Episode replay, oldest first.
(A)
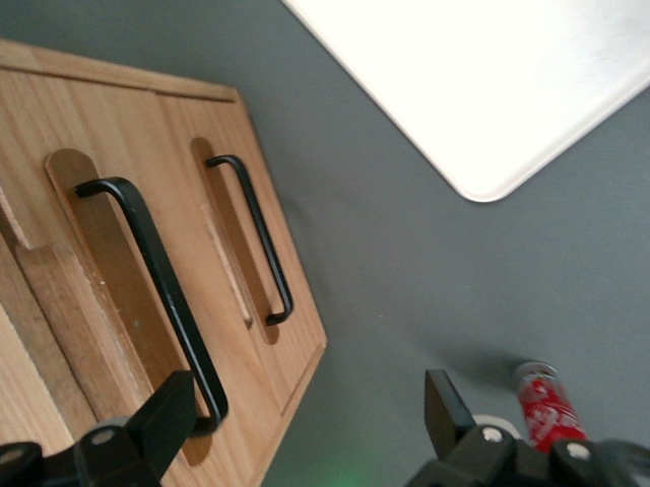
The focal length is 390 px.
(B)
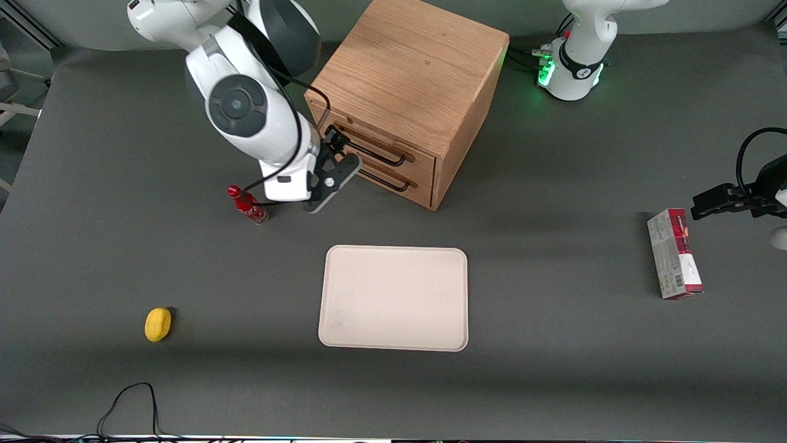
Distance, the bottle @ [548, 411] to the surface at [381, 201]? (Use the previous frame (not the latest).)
11.2 in

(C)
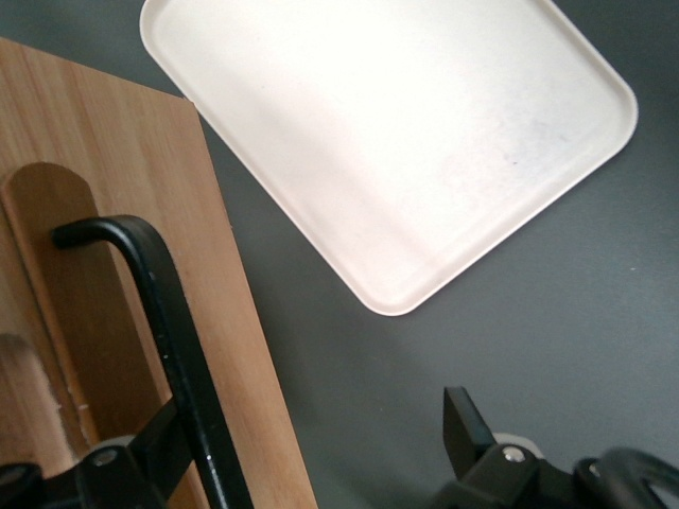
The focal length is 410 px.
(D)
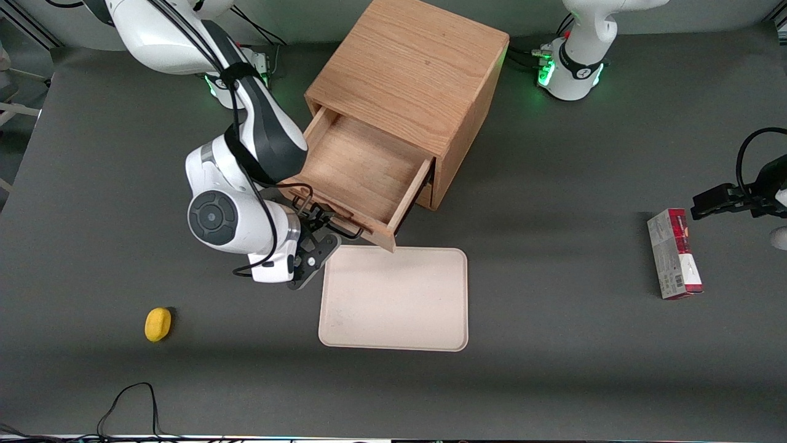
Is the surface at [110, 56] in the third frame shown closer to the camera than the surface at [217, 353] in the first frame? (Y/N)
N

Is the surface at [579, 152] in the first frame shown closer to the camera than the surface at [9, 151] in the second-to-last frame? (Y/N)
N

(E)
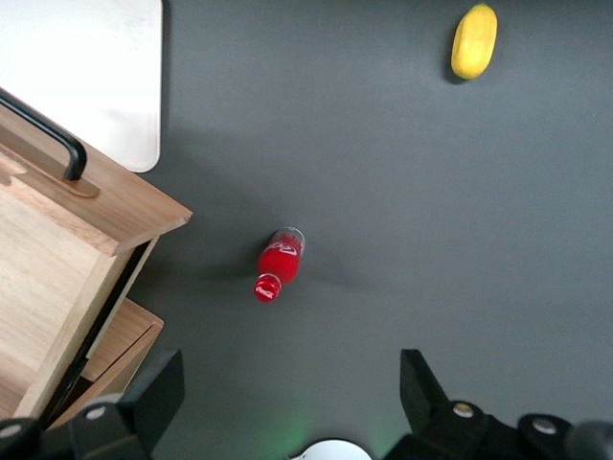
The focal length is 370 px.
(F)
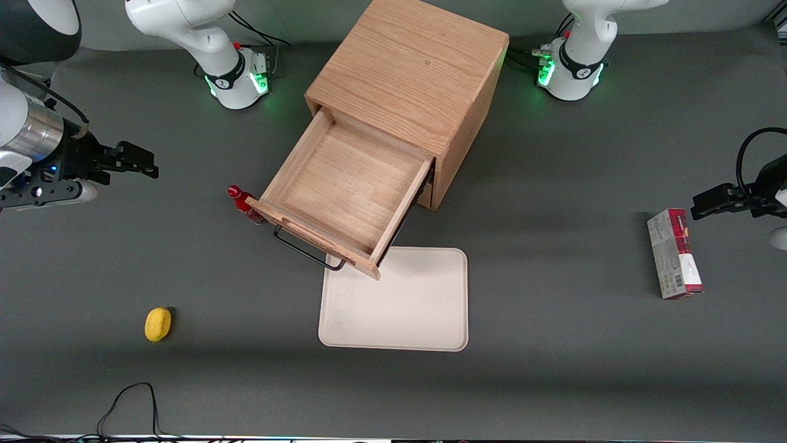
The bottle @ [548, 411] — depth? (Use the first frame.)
15.6 in

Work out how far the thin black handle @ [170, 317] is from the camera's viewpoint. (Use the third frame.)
4.6 in

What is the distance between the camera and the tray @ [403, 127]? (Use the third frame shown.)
13.9 in

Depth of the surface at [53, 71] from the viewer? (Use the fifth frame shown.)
21.5 in

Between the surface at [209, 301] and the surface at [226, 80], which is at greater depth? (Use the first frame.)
the surface at [226, 80]

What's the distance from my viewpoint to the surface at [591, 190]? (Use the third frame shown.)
12.8 in

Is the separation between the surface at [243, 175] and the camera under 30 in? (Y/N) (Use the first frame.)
Y

